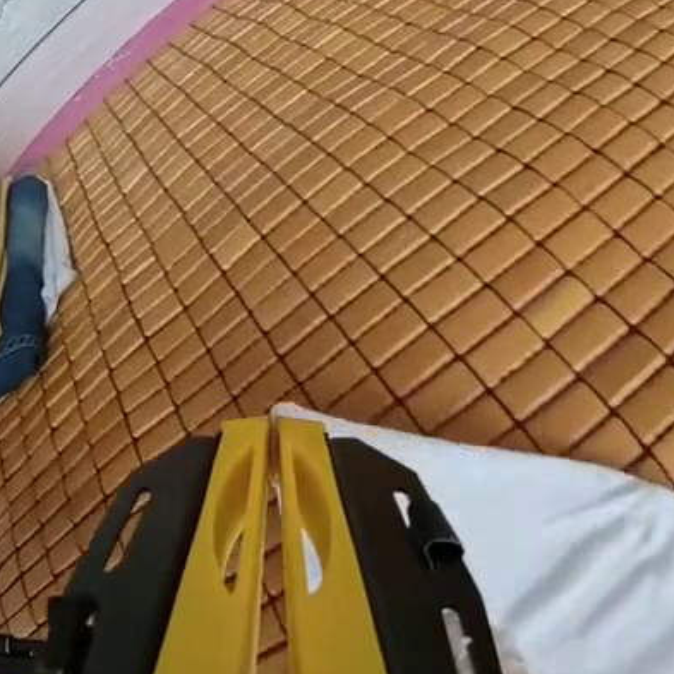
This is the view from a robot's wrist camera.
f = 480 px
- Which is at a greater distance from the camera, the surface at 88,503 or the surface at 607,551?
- The surface at 88,503
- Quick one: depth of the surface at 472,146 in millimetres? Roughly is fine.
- Approximately 275 mm
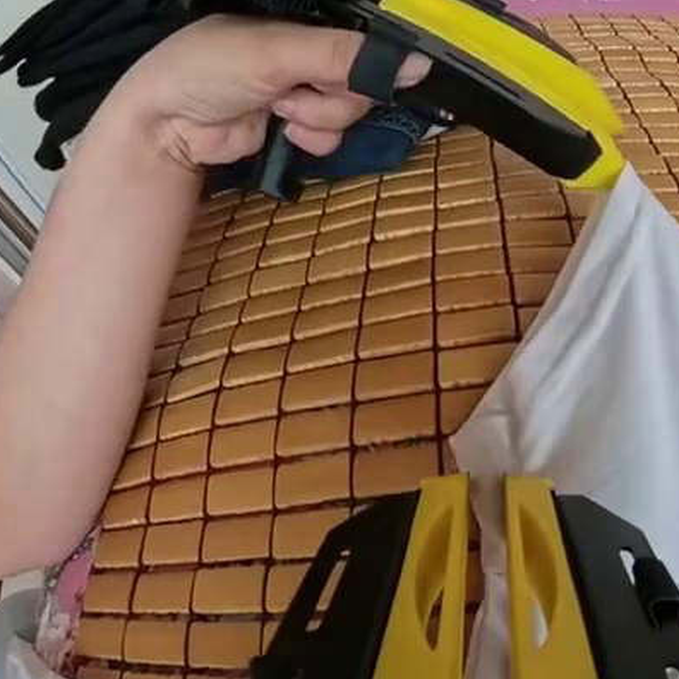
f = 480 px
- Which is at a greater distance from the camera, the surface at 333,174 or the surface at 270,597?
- The surface at 333,174
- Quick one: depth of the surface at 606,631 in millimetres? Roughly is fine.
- Approximately 57 mm
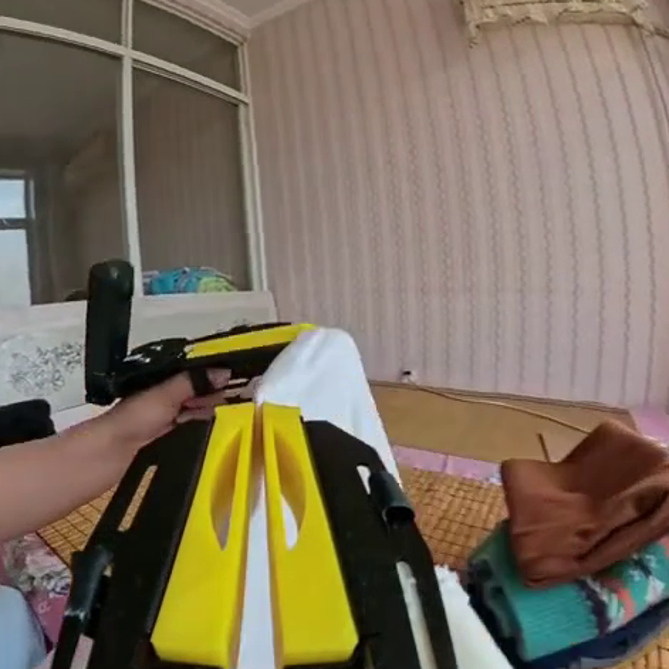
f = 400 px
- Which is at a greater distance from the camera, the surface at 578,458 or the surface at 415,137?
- The surface at 415,137
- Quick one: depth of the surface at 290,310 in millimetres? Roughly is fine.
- Approximately 2584 mm
